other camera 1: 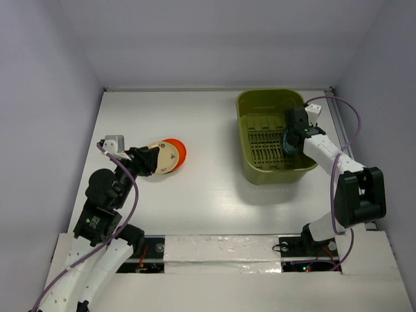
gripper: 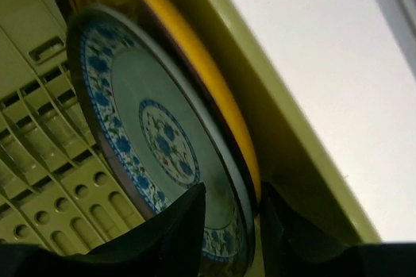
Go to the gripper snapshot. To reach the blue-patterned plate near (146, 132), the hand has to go left.
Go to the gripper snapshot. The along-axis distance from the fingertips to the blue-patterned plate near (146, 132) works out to 0.042 metres.
